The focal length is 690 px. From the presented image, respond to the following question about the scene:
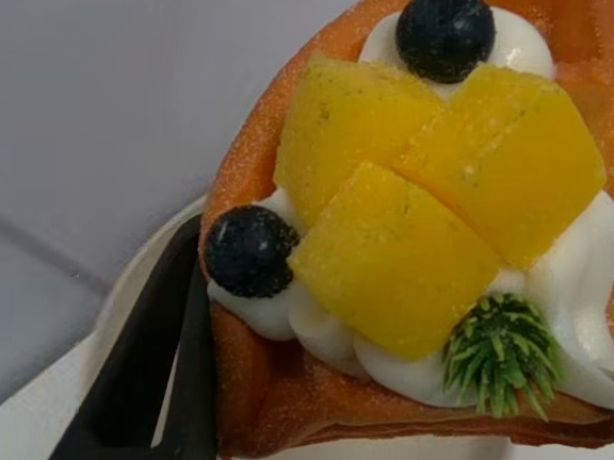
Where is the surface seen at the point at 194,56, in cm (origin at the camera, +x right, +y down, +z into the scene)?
(-5.1, -7.9, 32.4)

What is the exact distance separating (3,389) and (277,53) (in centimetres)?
24.0

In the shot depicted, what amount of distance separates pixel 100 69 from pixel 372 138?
243 mm

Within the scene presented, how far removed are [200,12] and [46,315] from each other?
0.608ft

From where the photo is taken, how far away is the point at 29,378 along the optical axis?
0.40m

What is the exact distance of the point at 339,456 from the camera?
0.32 meters

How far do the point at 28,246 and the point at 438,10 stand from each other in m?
0.30

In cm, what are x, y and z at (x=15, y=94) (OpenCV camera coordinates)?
(-11.7, -5.5, 28.9)

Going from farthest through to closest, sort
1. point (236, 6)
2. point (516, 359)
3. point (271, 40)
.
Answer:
point (271, 40) > point (236, 6) > point (516, 359)

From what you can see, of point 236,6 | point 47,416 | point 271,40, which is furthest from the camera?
point 47,416

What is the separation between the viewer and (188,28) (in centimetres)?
31.3

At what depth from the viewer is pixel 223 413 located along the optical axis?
0.349 ft

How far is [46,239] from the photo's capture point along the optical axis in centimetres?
34.8

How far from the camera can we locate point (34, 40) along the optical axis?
0.28m

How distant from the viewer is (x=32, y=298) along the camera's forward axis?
370 millimetres

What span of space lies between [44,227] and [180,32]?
115 mm

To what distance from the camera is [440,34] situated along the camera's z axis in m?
0.09

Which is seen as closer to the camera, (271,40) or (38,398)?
(271,40)

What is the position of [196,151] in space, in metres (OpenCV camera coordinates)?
(-0.056, -0.040, 0.364)

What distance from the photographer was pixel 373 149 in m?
0.09

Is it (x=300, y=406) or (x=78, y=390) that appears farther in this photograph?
(x=78, y=390)
